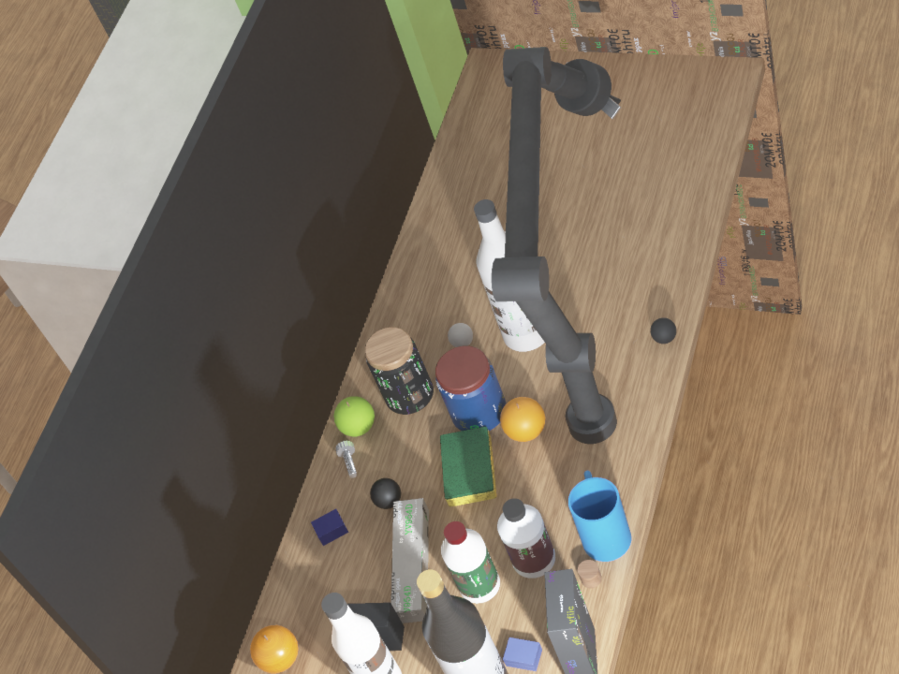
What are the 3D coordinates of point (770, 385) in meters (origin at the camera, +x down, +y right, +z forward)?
(0.096, 0.639, 3.298)

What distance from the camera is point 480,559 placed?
7.387 feet

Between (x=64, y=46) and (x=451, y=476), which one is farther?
(x=64, y=46)

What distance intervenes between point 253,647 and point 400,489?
0.320 meters

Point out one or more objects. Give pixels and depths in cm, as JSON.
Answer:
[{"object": "cylinder", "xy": [589, 574], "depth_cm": 227.9}, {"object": "box", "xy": [569, 623], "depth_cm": 207.8}]

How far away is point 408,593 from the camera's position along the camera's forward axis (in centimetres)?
232.0

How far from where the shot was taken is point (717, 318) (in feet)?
11.235

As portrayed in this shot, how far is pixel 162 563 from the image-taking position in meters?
2.444

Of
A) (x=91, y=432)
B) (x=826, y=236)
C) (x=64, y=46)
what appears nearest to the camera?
(x=91, y=432)

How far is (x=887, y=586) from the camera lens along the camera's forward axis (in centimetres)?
298.4

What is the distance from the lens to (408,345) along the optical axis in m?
2.458

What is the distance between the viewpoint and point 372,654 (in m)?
2.182

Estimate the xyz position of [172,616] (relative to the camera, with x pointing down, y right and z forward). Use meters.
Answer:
(0.420, -0.416, 2.487)

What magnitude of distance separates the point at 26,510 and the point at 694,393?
160.0cm

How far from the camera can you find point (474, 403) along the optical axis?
7.968ft

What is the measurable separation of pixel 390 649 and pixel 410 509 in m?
0.209

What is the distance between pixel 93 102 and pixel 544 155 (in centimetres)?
100.7

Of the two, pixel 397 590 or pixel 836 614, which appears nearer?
pixel 397 590
